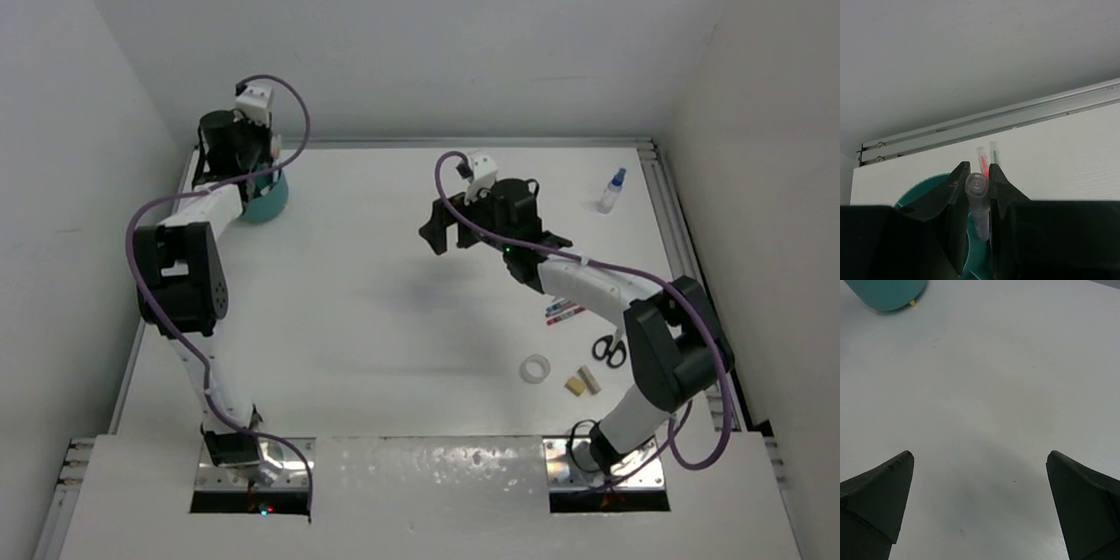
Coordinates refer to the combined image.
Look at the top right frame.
how far between the red pen at (x=982, y=159) and the green pen at (x=993, y=155)
[inches] Answer: The Euclidean distance from the red pen at (x=982, y=159) to the green pen at (x=993, y=155) measures 0.7 in.
Distance between the spot at pixel (x=868, y=17) and the spot at pixel (x=866, y=209) please
[inches] Answer: The direct distance between the spot at pixel (x=868, y=17) and the spot at pixel (x=866, y=209) works out to 11.4 in.
Would you say the red pen at (x=982, y=159) sits under 30 in away from the camera? Answer: Yes
